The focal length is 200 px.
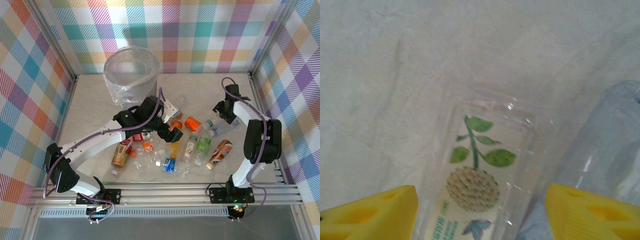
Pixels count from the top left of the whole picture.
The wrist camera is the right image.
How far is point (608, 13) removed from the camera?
0.376 feet

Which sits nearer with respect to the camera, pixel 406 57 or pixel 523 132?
pixel 523 132

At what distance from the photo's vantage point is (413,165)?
0.539 feet

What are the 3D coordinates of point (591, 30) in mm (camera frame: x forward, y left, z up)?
(118, -69, 55)

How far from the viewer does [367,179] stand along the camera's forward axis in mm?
179

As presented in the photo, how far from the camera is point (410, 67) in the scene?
0.151m

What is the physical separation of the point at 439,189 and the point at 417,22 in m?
0.120

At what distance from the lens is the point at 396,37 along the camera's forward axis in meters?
0.150

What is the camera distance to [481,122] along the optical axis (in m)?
0.084

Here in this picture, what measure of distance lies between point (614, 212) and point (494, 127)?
5.3 centimetres

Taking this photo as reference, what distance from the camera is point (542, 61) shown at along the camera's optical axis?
0.127 m

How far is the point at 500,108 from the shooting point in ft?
0.455

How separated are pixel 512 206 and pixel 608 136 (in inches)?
3.25

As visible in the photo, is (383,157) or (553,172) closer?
(553,172)

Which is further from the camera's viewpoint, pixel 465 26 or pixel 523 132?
pixel 465 26

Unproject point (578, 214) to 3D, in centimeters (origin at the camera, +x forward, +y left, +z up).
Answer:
(6.5, -3.3, -3.1)

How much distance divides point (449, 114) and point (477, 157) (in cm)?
7.0

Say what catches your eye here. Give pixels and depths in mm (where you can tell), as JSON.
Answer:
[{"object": "clear leaf-label bottle", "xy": [480, 175]}, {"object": "bluish bottle", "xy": [602, 145], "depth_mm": 126}]
